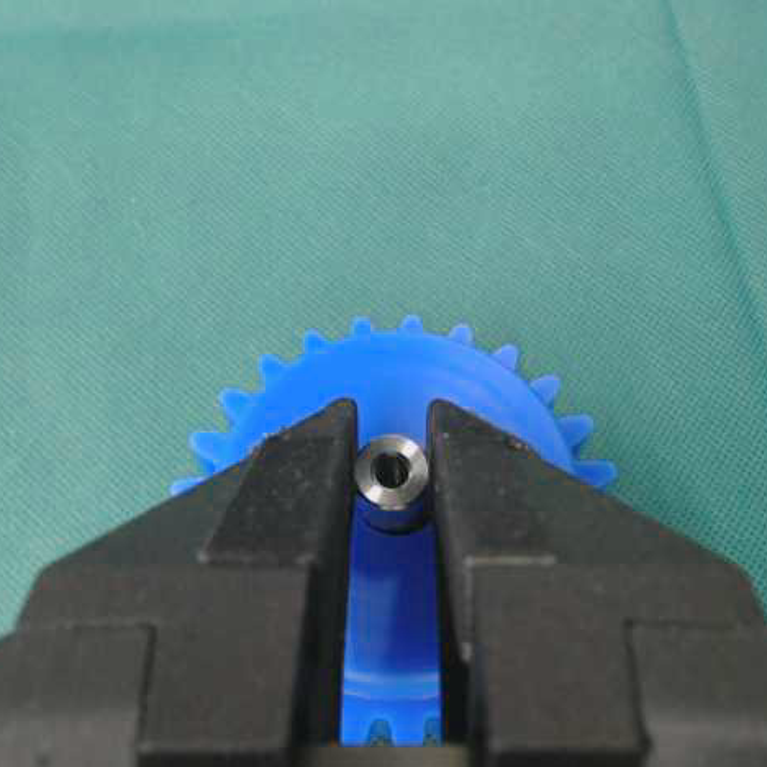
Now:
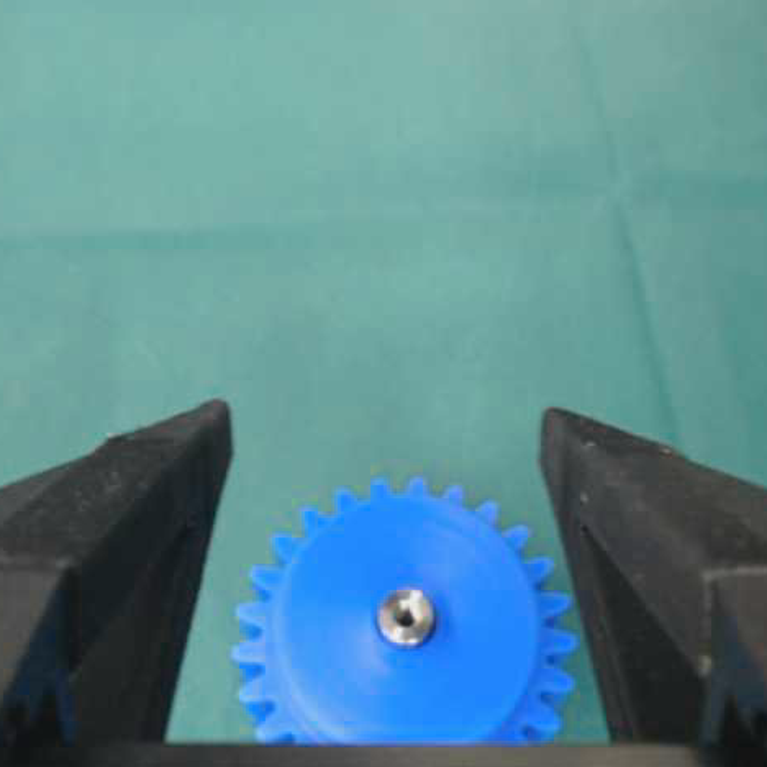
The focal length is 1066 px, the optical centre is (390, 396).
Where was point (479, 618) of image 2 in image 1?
hidden
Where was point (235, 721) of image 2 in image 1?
hidden
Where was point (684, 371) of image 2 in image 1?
[748, 190]
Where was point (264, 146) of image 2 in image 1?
out of view
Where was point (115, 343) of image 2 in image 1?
[27, 162]
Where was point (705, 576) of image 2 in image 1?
on the gripper
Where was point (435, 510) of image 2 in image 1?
[433, 343]
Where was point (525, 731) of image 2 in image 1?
hidden
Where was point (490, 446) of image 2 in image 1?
[504, 284]
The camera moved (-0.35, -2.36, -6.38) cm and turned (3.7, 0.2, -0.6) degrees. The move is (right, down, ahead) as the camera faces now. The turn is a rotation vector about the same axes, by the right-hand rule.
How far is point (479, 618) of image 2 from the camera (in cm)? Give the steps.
In image 1: hidden, so can't triangulate
Depth by eye ≈ 23.5 cm
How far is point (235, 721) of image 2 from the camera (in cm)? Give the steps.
In image 1: hidden, so can't triangulate
Depth by eye ≈ 26.7 cm
